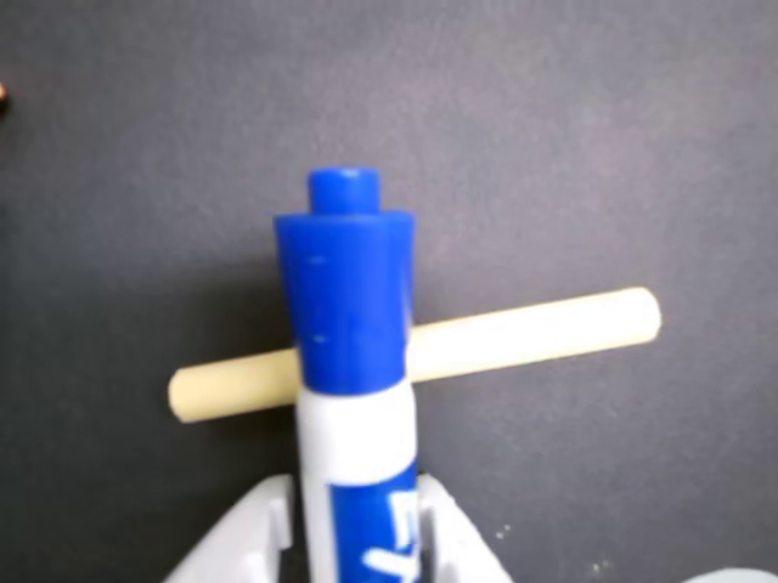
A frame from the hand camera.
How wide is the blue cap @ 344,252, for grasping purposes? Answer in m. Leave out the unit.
0.015
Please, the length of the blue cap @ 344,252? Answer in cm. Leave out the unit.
2.7
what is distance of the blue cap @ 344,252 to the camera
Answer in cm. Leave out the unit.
4.7
